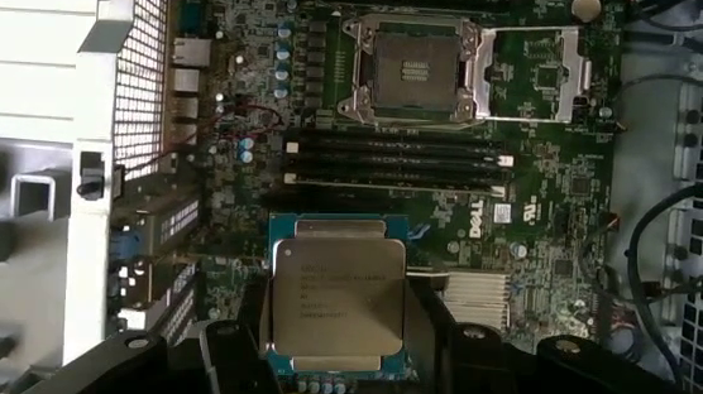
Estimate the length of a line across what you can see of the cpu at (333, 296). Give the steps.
Actual span ≈ 4.9 cm
Edge pixels: (332, 370), (335, 216)
Span in pixels = √((335 - 332)² + (370 - 216)²) = 154 px
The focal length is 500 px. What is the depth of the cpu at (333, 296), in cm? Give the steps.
Depth = focal length · actual span / span in pixels = 500 · 4.9 / 154 = 15.9 cm
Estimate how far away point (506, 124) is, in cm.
34.7
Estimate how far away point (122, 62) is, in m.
0.243
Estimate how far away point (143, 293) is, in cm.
24.4
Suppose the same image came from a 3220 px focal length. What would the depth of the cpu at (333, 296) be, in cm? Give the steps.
Depth = focal length · actual span / span in pixels = 3220 · 4.9 / 154 = 102.5 cm
